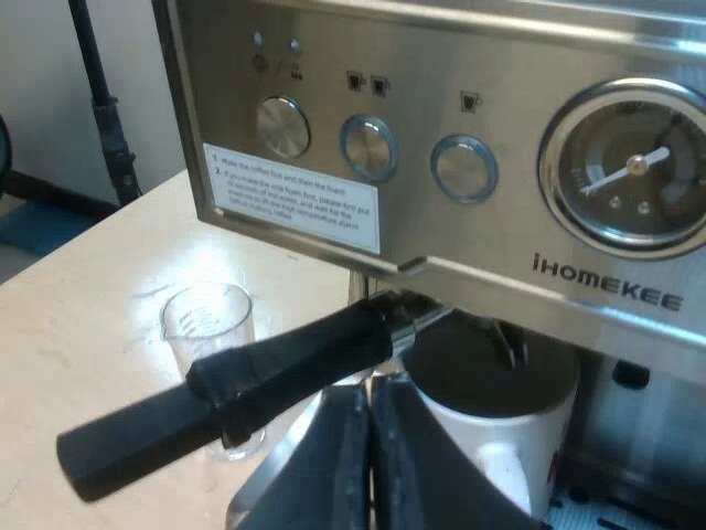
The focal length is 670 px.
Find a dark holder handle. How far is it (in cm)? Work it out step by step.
Location: (254, 387)
Endpoints: (61, 465), (396, 331)
Size in the image = √((396 - 61)² + (465 - 331)²) = 361 px
Actual size ≈ 12.0 cm
Distance = focal length × actual size / size in the image = 670 × 12.0 / 361 = 22.3 cm
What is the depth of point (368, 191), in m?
0.210
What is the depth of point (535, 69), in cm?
16.4
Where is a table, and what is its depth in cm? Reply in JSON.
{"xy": [77, 309], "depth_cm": 57.6}
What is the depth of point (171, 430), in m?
0.220
